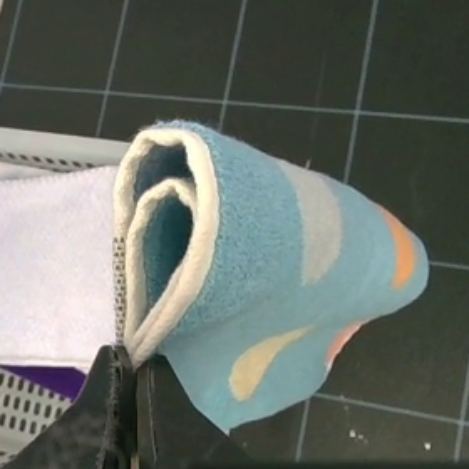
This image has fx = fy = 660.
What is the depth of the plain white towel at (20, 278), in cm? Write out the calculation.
Physical span ≈ 13.0 cm
Opposite edges: (20, 178), (20, 365)
Span in pixels = 365 − 178 = 187 px
Distance from the camera = focal length × physical span / span in pixels = 660 × 13.0 / 187 = 45.9 cm
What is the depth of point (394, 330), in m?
0.47
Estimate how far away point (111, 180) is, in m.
0.42
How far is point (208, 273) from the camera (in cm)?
12.9
